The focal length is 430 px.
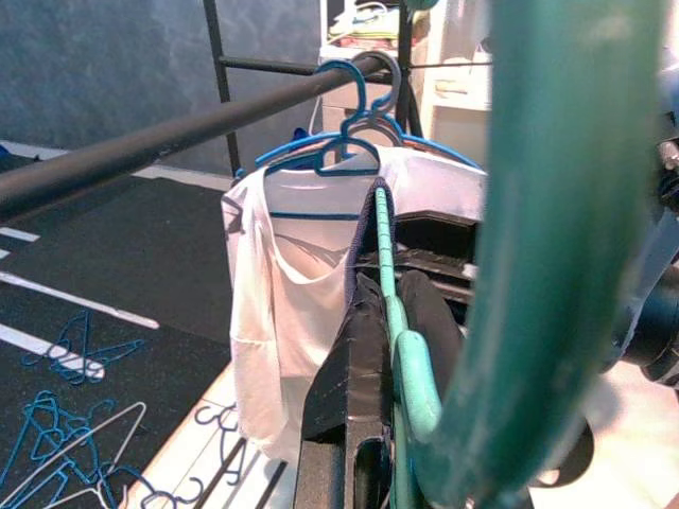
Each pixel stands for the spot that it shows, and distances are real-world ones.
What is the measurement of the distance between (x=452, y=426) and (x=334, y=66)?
0.38m

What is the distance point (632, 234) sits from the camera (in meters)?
0.08

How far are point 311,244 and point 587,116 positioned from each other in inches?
16.34

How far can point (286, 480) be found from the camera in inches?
35.22

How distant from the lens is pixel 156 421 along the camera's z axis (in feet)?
3.24

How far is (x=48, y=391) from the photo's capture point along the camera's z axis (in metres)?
1.04

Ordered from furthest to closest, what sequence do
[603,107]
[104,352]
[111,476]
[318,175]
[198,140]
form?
[104,352] → [111,476] → [318,175] → [198,140] → [603,107]

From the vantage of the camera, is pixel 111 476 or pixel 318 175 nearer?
pixel 318 175

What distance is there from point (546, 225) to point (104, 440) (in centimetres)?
110.9

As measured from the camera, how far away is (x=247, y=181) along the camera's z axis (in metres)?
0.48

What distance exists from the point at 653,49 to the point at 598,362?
0.06m

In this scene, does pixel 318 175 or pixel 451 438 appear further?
pixel 318 175

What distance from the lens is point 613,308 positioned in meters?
0.08

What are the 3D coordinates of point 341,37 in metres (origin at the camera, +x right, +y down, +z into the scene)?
(-0.011, -0.668, 1.312)

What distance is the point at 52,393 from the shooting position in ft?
3.40

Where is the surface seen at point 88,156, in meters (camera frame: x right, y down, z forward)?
(-0.116, -0.046, 0.196)

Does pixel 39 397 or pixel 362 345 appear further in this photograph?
pixel 39 397

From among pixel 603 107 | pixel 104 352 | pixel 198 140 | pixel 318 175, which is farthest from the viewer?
pixel 104 352

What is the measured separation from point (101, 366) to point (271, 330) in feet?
2.67

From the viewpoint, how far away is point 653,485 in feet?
2.99

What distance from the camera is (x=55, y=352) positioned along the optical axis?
3.737 feet

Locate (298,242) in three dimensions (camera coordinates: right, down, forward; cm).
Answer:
(-5.2, -1.6, 48.8)
